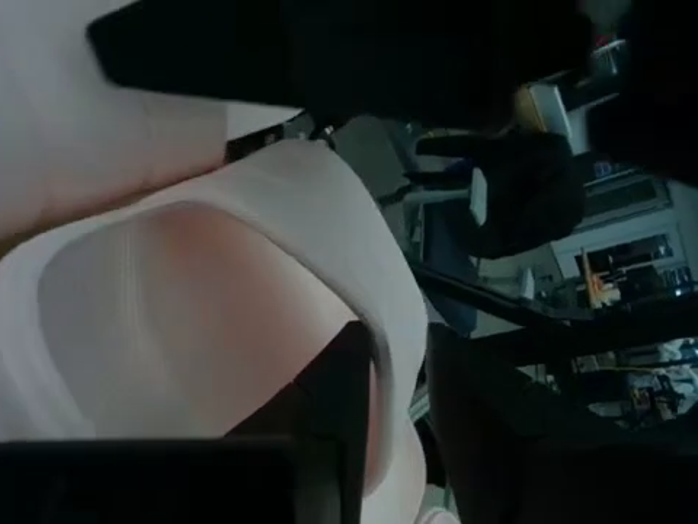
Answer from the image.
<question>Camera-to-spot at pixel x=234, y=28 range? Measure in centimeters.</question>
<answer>9.3 cm</answer>
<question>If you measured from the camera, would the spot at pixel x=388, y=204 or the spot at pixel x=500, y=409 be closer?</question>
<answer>The spot at pixel x=500, y=409</answer>
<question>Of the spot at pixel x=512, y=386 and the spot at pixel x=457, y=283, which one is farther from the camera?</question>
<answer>The spot at pixel x=457, y=283</answer>
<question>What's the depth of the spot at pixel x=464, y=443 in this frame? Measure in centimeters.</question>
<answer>7.8 cm</answer>
